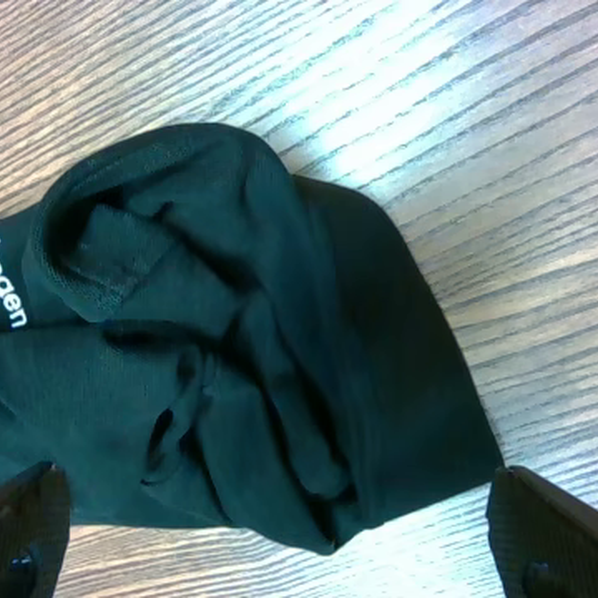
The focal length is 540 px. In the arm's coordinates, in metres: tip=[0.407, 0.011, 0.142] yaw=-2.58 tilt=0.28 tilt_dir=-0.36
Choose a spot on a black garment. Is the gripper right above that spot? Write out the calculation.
Black garment: at (176, 334)
Going straight down, the gripper lands at: (334, 313)
Offset right in the picture ~ -0.068 m
Offset up in the picture ~ -0.012 m
Picture right, in the arm's axes = (cos(yaw), sin(yaw)) = (cos(-2.58), sin(-2.58)) = (-0.846, -0.533)
Picture up, in the arm's axes = (-sin(yaw), cos(yaw)) = (0.533, -0.846)
Move = offset right * picture right + offset up * picture up = -0.068 * (-0.846, -0.533) + (-0.012) * (0.533, -0.846) = (0.051, 0.046) m
New position = tip + move = (0.407, 0.011) + (0.051, 0.046) = (0.458, 0.057) m
Length of the move = sqrt(0.051**2 + 0.046**2) = 0.069 m
Lined up (within 0.02 m)? 0.069 >= 0.02, so no
